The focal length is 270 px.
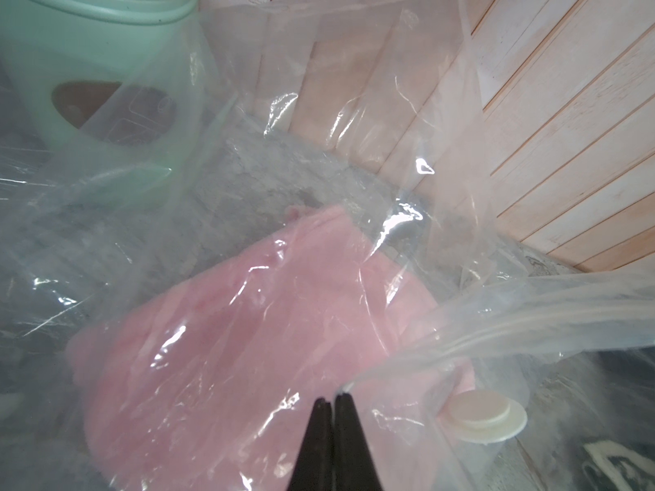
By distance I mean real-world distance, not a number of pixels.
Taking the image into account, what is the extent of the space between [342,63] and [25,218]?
300mm

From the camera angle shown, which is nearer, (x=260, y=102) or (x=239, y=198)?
(x=239, y=198)

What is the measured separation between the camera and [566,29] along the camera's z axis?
253mm

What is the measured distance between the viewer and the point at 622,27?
0.808 ft

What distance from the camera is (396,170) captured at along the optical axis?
14.75 inches

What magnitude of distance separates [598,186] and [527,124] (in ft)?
0.49

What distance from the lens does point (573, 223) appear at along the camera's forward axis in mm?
414

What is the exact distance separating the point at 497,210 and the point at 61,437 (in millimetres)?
505

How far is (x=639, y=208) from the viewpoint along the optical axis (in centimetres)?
37.9

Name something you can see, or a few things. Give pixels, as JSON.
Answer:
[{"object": "folded pink blanket", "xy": [245, 348]}]

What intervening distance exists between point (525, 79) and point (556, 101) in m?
0.05

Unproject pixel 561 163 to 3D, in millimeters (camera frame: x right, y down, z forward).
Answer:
(301, -99, 347)

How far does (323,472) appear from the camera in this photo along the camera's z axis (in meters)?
0.06

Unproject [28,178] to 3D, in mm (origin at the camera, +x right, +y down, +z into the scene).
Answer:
(-221, -46, 209)

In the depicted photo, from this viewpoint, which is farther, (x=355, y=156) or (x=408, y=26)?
(x=355, y=156)

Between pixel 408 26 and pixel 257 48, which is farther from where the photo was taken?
pixel 257 48

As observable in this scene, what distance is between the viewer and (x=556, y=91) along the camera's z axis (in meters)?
0.29

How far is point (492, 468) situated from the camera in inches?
9.15
